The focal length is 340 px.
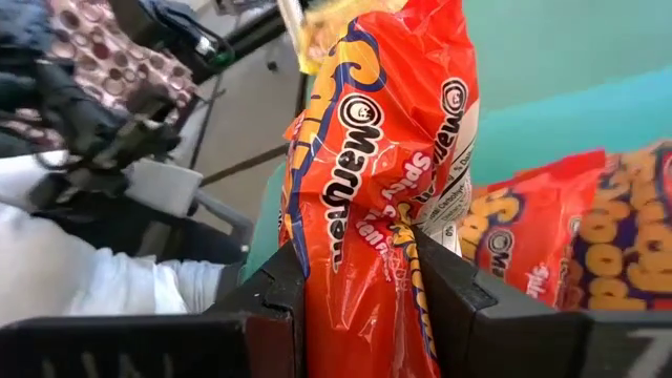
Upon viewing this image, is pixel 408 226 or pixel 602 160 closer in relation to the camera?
pixel 408 226

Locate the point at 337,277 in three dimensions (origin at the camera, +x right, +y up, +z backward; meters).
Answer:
(0.000, -0.019, -0.074)

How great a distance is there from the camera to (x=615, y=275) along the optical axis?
0.130m

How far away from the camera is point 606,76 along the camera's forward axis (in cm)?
22.9

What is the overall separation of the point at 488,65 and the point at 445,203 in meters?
0.237

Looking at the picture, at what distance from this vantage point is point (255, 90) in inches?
91.28

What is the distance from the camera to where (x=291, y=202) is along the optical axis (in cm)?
8.2

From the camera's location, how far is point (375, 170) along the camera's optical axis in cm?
8.0

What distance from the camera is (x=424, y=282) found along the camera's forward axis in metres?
0.081

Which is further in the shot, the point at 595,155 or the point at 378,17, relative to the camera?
the point at 595,155

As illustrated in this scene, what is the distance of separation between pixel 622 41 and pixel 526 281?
0.209m

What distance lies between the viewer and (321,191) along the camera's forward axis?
80mm

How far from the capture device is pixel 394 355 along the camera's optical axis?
72mm

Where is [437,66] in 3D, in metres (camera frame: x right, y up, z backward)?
(0.026, 0.032, -0.088)

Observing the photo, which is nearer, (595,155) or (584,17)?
(595,155)

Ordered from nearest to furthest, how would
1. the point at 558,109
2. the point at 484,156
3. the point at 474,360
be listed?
the point at 474,360, the point at 558,109, the point at 484,156

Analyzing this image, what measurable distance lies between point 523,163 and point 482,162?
0.90 inches

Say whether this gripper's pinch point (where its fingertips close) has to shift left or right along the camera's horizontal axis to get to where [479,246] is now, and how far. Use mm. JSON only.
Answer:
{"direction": "right", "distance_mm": 55}

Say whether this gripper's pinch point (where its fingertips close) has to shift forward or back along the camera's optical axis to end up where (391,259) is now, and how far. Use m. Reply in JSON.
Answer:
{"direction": "back", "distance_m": 0.032}

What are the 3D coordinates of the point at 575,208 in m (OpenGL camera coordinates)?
(0.098, -0.007, -0.139)

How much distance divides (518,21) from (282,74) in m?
2.076

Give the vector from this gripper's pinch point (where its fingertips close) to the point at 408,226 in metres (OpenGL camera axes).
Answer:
(0.008, 0.009, 0.021)

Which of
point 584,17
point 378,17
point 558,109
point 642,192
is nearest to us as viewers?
point 378,17

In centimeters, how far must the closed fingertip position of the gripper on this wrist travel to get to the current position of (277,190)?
17.3

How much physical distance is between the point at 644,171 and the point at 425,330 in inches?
4.59

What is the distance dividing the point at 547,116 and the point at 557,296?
9.6 centimetres

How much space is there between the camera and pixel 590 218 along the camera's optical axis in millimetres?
146
